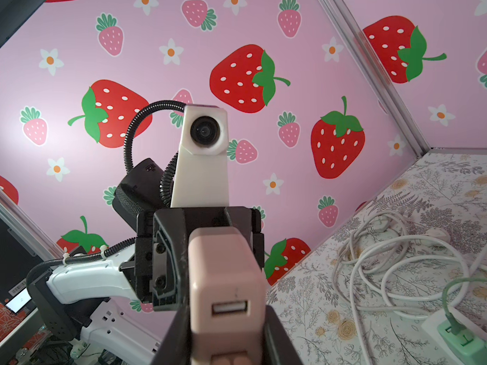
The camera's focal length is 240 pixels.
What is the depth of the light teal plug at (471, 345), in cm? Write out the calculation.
Actual size ≈ 3.1 cm
Edge pixels: (459, 358), (479, 338)
Apparent size = √((479 − 459)² + (358 − 338)²) = 28 px
Depth = focal length × actual size / apparent size = 240 × 3.1 / 28 = 26.6 cm
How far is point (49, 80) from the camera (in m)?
0.632
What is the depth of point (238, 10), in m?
0.636
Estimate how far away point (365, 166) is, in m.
0.728
